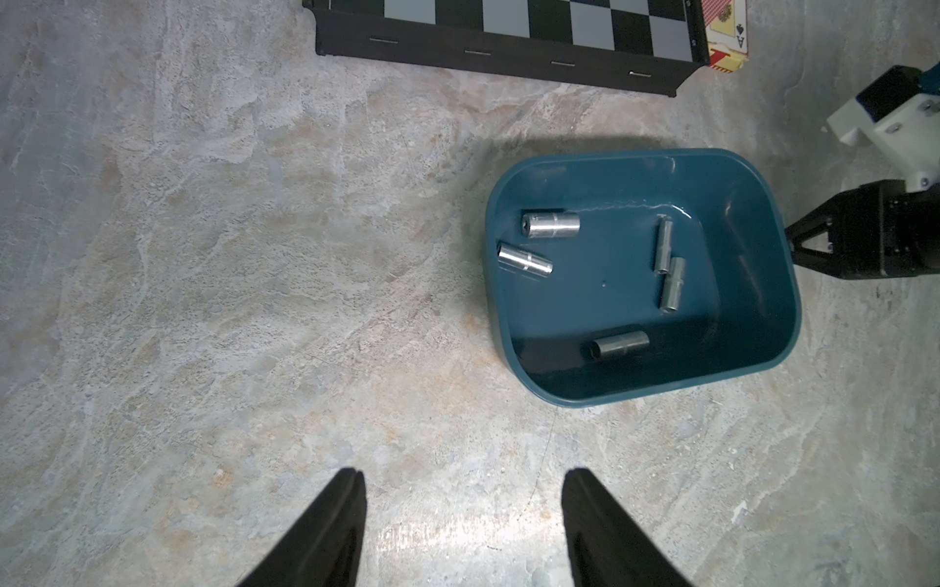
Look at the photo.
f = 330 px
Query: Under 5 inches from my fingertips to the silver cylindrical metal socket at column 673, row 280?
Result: Nope
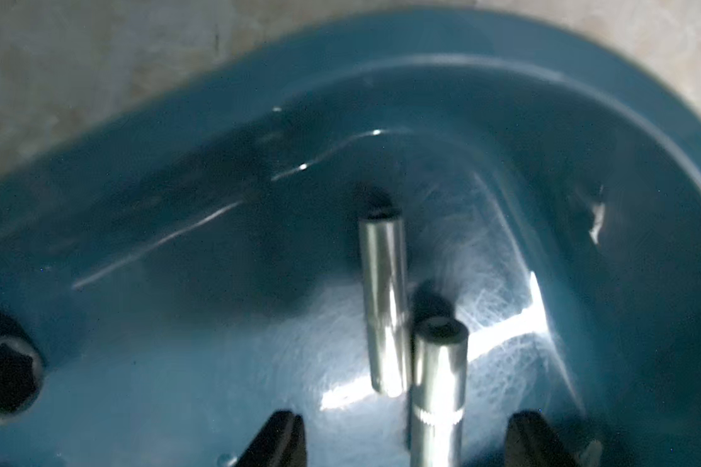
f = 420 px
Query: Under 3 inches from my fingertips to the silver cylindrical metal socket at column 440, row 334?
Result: Yep
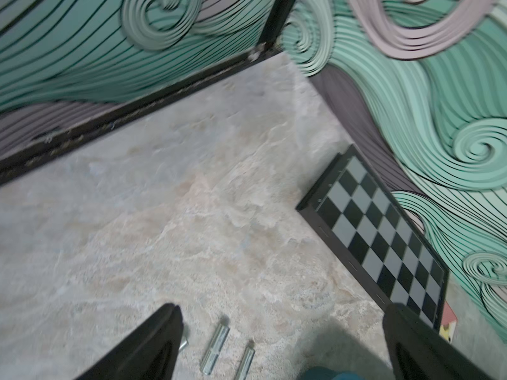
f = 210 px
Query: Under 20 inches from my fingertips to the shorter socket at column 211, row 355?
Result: Yep
